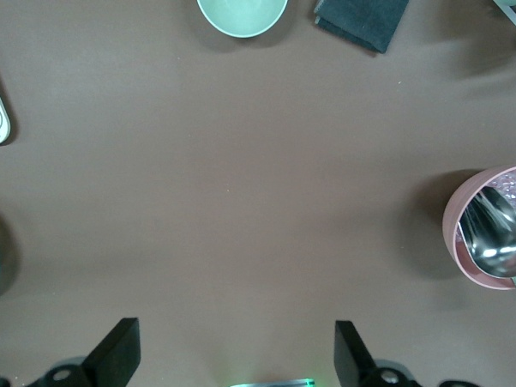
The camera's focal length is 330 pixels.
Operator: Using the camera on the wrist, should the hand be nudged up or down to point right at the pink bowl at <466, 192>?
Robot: Pointing the TCP at the pink bowl at <466, 192> means moving it in the image up.
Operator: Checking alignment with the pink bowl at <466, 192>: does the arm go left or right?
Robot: For alignment with the pink bowl at <466, 192>, the direction of travel is right.
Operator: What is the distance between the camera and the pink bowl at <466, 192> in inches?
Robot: The pink bowl at <466, 192> lies at roughly 18.7 inches from the camera.
